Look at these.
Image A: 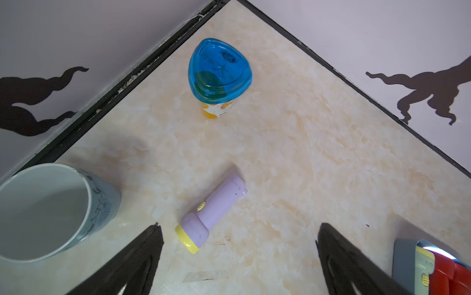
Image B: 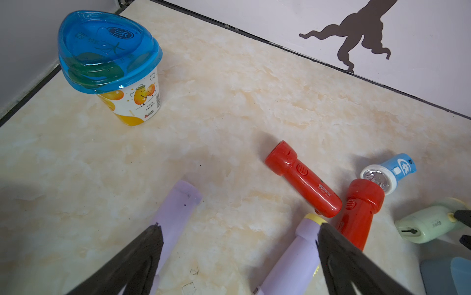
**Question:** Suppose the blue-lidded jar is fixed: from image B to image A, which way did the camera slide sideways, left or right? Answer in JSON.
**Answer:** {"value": "left"}

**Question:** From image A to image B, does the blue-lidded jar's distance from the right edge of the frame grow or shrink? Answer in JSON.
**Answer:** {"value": "grow"}

